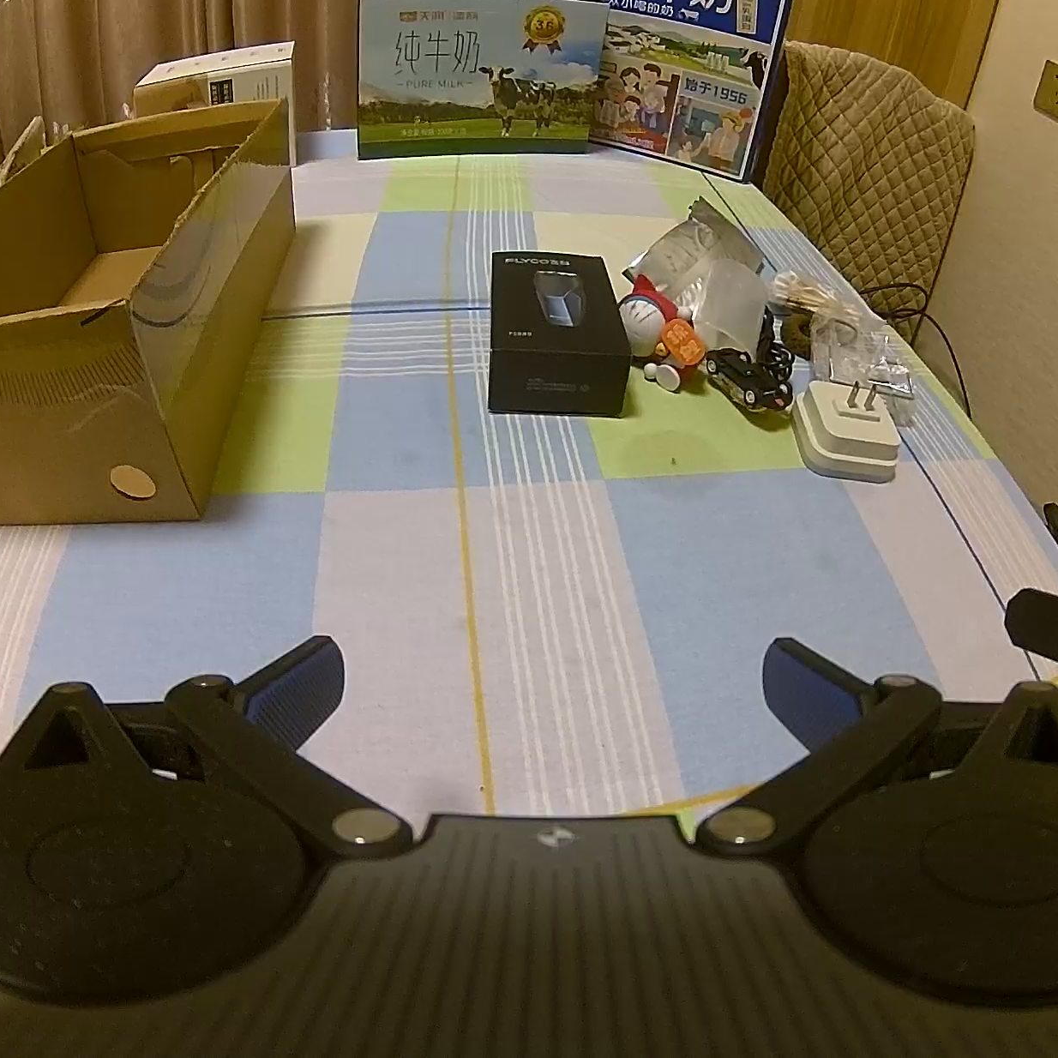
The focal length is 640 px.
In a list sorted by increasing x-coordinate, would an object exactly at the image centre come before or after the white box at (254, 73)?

After

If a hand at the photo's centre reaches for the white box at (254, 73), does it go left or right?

Left

